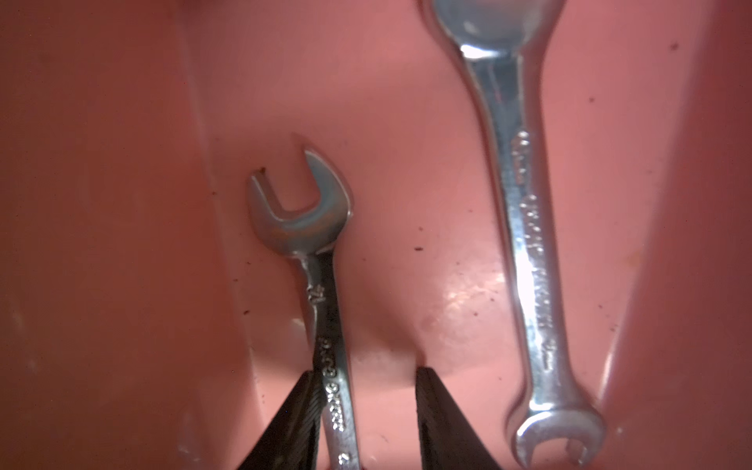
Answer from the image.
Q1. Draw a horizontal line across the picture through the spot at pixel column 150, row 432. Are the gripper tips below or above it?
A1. above

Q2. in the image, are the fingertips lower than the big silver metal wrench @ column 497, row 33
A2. yes

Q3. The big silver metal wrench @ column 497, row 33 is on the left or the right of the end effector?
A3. right

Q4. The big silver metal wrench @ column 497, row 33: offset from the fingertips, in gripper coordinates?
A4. right by 3.1 cm / up by 10.0 cm / forward by 1.6 cm

